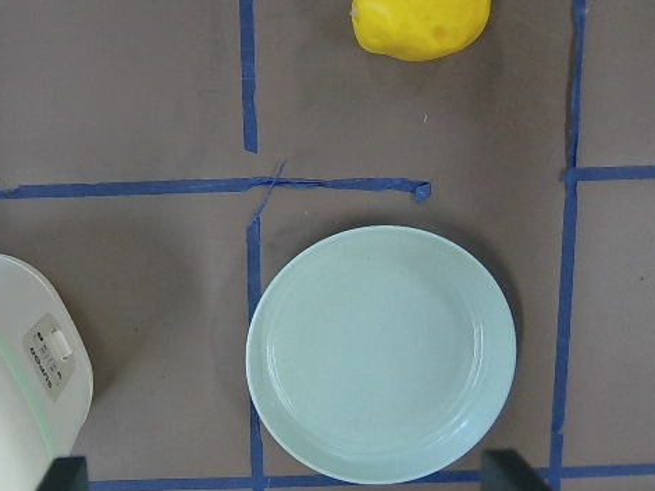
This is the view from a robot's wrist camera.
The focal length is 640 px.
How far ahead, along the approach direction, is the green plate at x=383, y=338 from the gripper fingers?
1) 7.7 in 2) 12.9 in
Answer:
2)
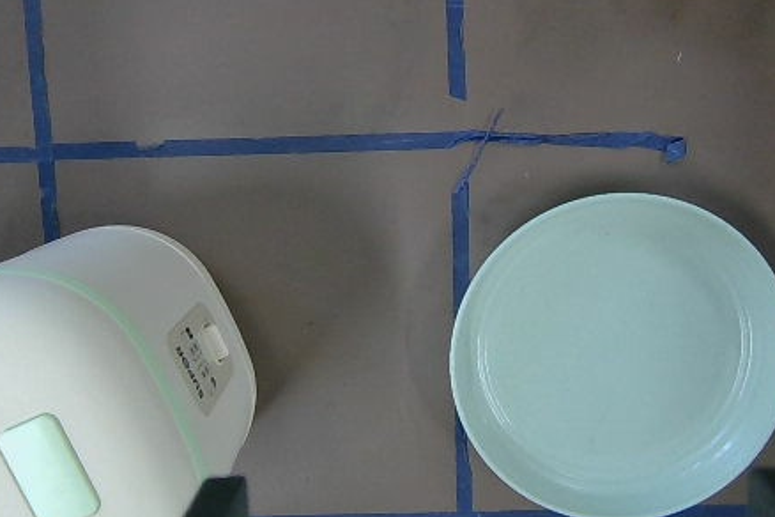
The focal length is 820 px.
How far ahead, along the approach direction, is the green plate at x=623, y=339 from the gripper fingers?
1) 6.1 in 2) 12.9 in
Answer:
2)
